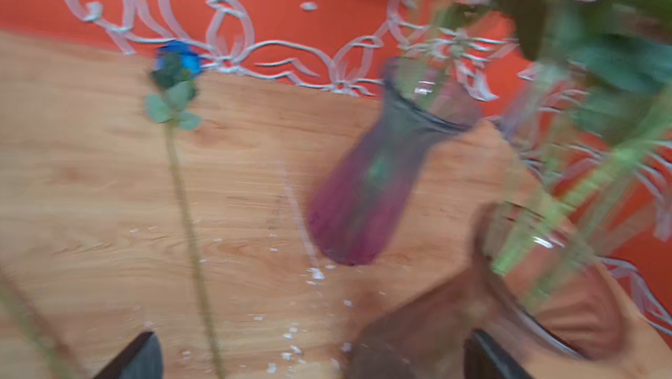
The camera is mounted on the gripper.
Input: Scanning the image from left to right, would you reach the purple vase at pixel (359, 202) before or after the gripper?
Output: After
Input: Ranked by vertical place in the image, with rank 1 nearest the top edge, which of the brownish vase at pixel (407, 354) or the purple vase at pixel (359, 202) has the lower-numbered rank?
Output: The purple vase
